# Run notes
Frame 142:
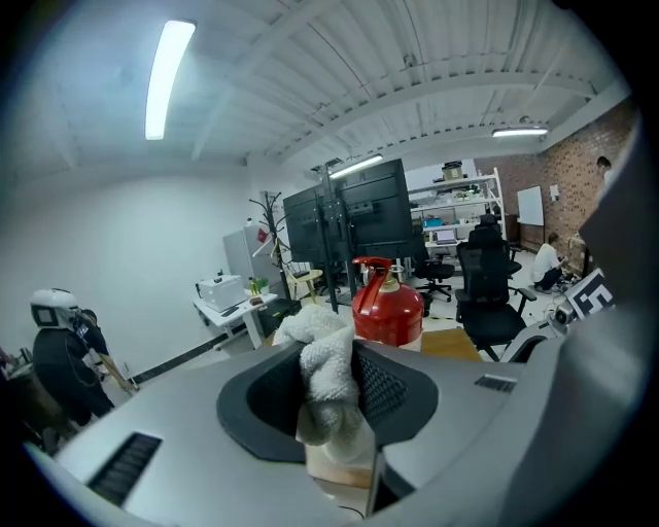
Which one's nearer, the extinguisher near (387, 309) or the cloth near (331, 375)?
cloth
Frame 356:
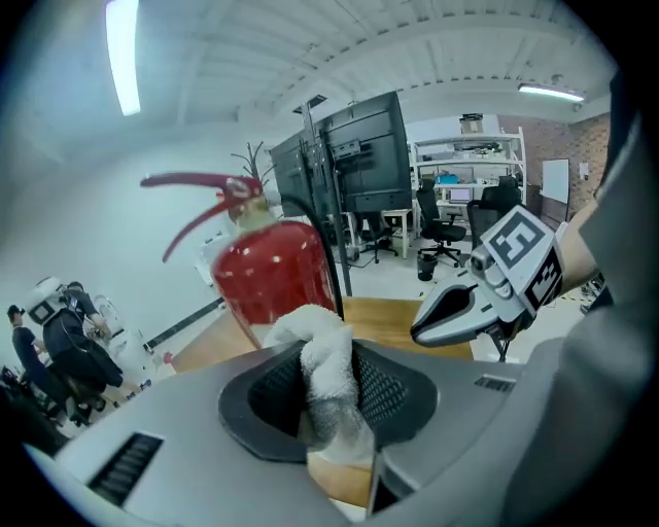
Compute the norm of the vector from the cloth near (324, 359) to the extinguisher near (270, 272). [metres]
0.08
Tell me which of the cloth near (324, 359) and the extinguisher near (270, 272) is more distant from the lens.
extinguisher
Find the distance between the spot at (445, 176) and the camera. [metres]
2.18
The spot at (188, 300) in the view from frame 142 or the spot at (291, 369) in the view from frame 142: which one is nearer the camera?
spot at (291, 369) in the view from frame 142
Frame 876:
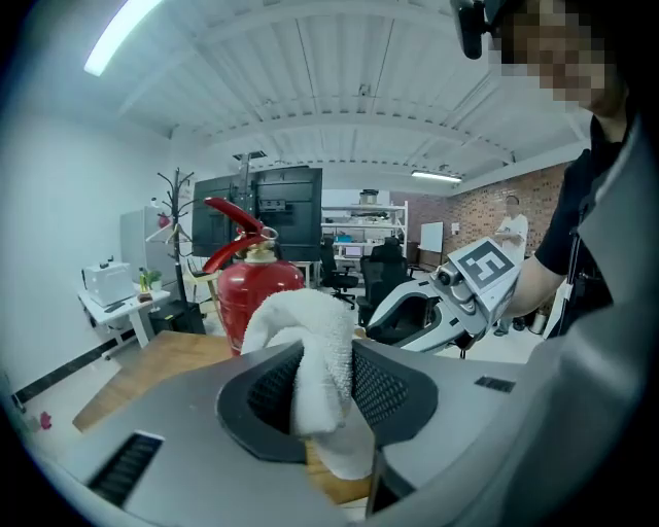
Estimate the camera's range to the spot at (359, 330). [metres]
0.69
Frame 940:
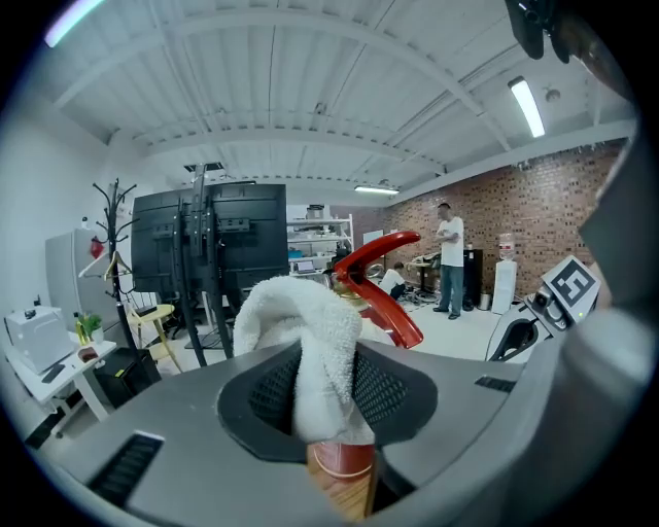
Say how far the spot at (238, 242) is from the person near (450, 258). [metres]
2.61
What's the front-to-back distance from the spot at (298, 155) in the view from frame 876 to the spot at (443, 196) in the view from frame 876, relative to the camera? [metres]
0.60
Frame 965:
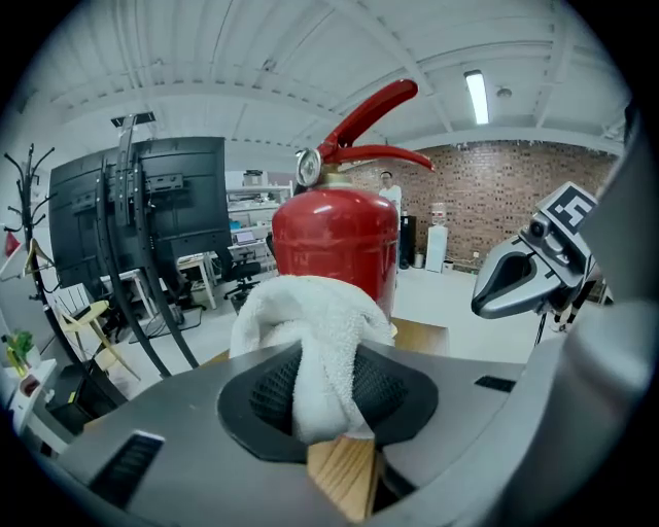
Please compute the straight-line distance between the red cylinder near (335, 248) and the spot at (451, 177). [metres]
3.62
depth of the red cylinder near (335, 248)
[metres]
0.11
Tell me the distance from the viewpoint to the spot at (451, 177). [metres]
2.30
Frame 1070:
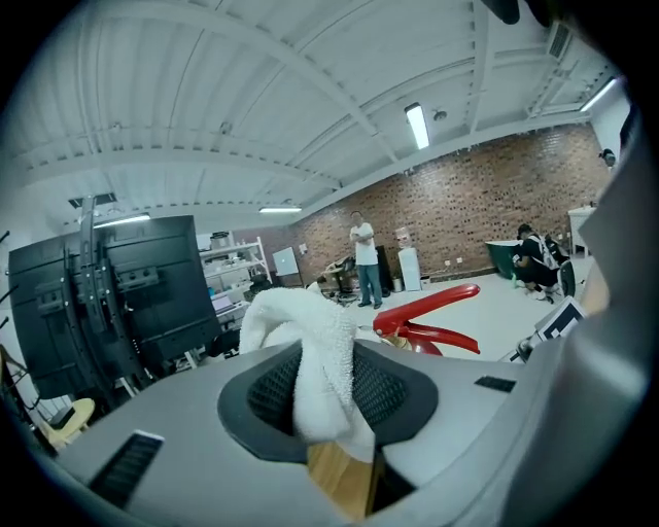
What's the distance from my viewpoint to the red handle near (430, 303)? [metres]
0.12
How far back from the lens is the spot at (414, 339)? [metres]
0.14
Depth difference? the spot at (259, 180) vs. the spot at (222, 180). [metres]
0.46
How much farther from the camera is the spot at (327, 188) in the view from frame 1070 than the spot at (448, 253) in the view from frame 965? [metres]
1.32
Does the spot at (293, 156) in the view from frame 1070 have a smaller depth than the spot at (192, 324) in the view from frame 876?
no
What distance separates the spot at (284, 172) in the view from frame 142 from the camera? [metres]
2.88
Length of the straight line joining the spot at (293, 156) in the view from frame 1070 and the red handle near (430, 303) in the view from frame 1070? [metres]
2.87
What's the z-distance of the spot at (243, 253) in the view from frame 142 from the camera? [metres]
1.82
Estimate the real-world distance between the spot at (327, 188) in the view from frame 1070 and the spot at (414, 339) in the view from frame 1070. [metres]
4.34
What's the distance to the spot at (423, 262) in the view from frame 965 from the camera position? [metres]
2.93
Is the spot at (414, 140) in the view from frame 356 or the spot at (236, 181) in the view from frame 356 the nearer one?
spot at (236, 181) in the view from frame 356
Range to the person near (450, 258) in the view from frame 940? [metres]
1.92
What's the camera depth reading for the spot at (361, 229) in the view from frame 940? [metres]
5.08
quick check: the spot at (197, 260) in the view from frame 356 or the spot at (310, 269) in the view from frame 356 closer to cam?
spot at (310, 269) in the view from frame 356
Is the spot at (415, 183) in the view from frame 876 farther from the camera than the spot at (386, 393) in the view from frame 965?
yes
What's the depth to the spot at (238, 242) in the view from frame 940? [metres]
0.92
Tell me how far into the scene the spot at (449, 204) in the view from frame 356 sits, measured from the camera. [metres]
2.01
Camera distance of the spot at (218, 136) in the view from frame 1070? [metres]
1.36
